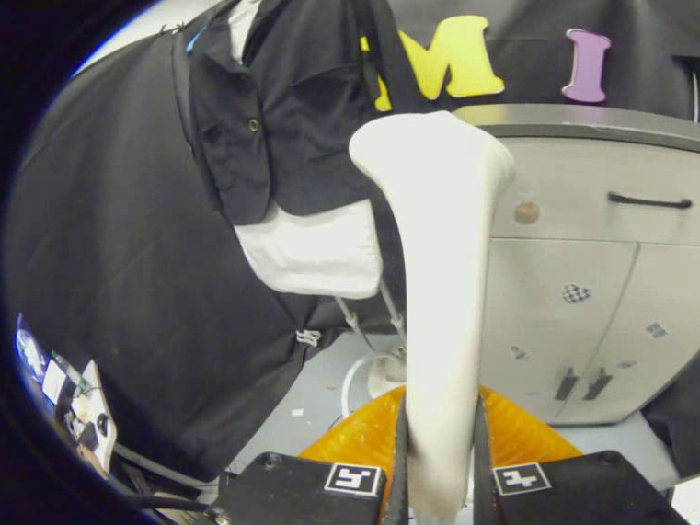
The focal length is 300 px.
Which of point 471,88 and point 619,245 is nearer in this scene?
point 619,245

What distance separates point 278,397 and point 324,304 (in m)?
0.652

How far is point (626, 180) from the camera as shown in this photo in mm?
200

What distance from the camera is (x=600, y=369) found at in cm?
38.9

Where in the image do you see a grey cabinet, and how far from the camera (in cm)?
(630, 276), 26.2 cm

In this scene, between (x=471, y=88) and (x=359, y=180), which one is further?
(x=471, y=88)

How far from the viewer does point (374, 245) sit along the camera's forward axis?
1.508 ft

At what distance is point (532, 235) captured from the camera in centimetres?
30.7

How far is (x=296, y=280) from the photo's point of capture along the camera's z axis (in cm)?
58.5

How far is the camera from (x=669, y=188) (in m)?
0.169

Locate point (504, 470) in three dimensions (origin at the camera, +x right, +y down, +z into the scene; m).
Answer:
(0.036, 0.067, 0.054)

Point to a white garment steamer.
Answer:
(441, 248)

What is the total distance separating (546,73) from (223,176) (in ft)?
2.682

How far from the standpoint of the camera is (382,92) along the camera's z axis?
27.51 inches

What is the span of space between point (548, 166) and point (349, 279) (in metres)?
0.367

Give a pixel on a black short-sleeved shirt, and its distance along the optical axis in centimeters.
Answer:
(281, 110), 38.8 centimeters

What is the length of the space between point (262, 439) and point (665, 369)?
5.192 feet

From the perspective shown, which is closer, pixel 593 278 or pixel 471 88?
pixel 593 278

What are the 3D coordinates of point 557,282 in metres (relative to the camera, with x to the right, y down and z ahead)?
(0.277, 0.031, 0.328)

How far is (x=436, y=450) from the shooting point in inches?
3.52
